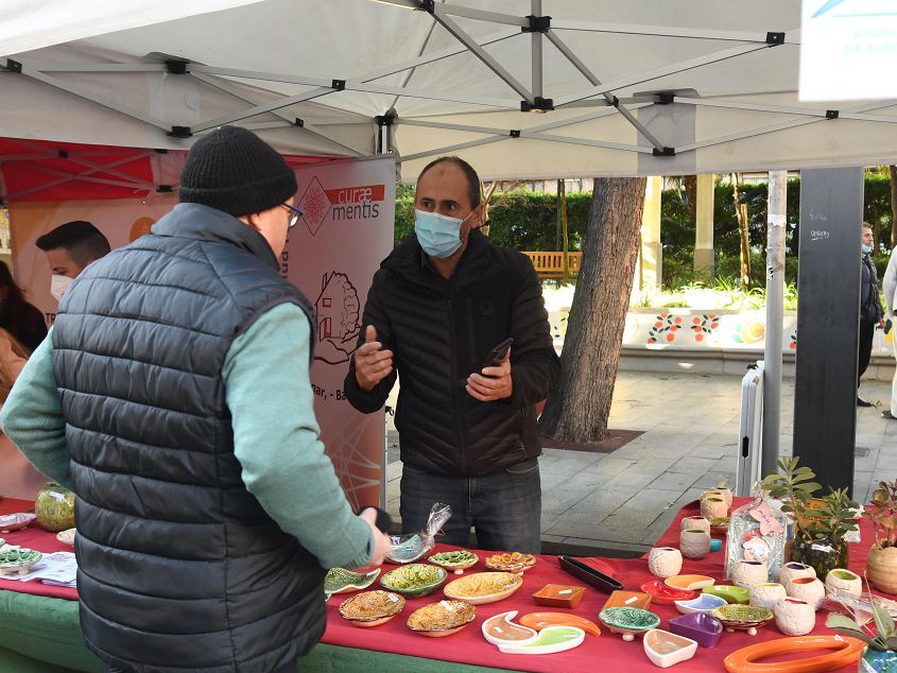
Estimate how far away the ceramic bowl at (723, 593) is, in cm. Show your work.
Opposite edges: (703, 589), (750, 600)
Actual size ≈ 10.9 cm
Size in the image = √((750 − 703)² + (600 − 589)²) = 48 px
Focal length ≈ 900 px
Distance = focal length × actual size ÷ size in the image = 900 × 10.9 ÷ 48 = 204.4 cm
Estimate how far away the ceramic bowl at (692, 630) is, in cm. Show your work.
Opposite edges: (671, 619), (717, 643)
Actual size ≈ 10.7 cm
Size in the image = √((717 − 671)² + (643 − 619)²) = 52 px
Distance = focal length × actual size ÷ size in the image = 900 × 10.7 ÷ 52 = 185.2 cm
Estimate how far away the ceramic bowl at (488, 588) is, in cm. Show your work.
Opposite edges: (444, 594), (523, 581)
Actual size ≈ 19.1 cm
Size in the image = √((523 − 444)² + (594 − 581)²) = 80 px
Distance = focal length × actual size ÷ size in the image = 900 × 19.1 ÷ 80 = 214.9 cm
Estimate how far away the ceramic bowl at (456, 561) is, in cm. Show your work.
Opposite edges: (429, 562), (479, 557)
Actual size ≈ 13.2 cm
Size in the image = √((479 − 429)² + (562 − 557)²) = 50 px
Distance = focal length × actual size ÷ size in the image = 900 × 13.2 ÷ 50 = 237.6 cm
